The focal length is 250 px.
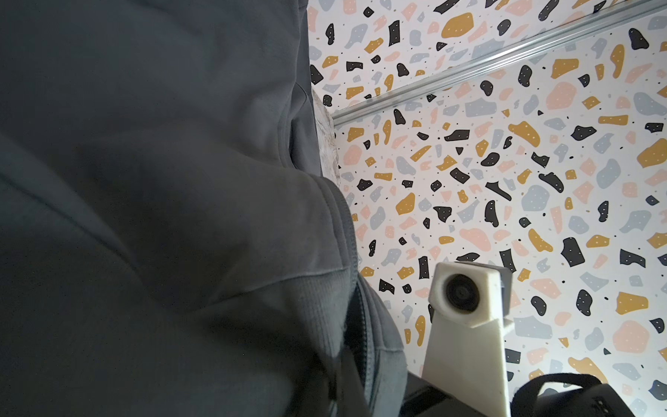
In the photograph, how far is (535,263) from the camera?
0.576 meters

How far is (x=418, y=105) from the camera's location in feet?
2.323

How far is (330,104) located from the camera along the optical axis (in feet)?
2.369

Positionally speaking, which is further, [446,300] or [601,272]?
[601,272]

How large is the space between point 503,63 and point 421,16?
27.0cm

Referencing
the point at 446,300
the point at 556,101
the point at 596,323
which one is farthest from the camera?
the point at 556,101

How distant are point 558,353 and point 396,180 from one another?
504 millimetres

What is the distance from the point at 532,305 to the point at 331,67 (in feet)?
2.241

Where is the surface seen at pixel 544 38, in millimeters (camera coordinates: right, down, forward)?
(480, -362, 607)

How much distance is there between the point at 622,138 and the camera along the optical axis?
0.566 metres

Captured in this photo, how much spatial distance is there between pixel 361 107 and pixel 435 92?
0.650 ft

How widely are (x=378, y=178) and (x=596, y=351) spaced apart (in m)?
0.584

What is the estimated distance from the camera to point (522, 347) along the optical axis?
0.553 m

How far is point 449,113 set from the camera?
68.1 centimetres

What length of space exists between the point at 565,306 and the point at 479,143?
39.1 cm

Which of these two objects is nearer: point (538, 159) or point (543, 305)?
point (543, 305)

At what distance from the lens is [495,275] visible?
13.7 cm

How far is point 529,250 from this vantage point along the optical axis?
0.584 meters

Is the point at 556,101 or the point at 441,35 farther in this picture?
the point at 556,101

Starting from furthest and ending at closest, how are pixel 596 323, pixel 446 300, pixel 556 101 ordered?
pixel 556 101
pixel 596 323
pixel 446 300

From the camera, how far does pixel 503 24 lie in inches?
22.35

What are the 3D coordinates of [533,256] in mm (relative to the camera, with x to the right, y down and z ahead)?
(457, 105, 579)

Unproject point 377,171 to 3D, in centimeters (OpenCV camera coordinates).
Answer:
(12.2, -9.4, 71.6)
